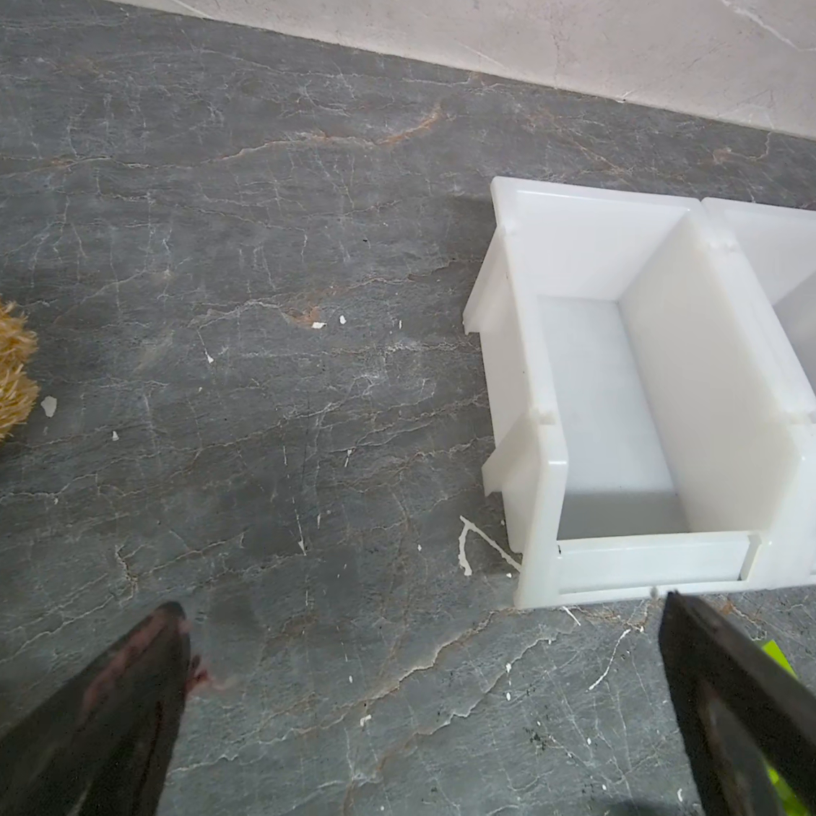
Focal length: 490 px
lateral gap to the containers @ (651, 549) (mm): 92 to the right
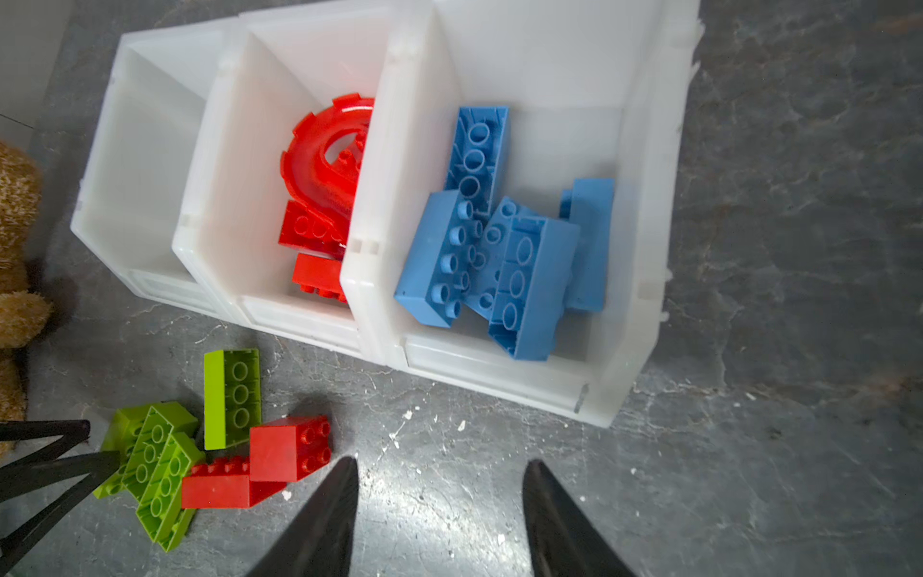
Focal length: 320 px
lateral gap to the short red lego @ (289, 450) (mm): 100 to the left
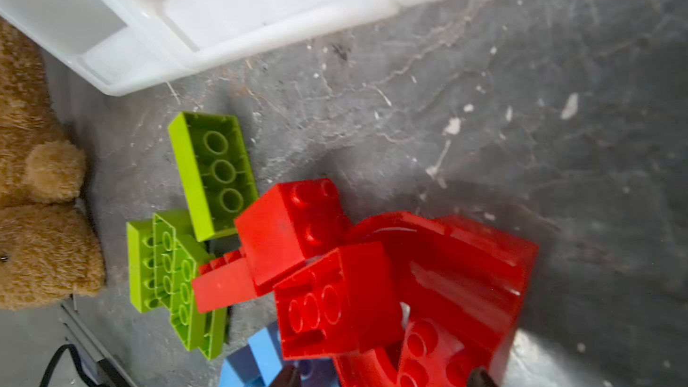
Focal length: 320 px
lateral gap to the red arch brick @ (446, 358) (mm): 18 to the right
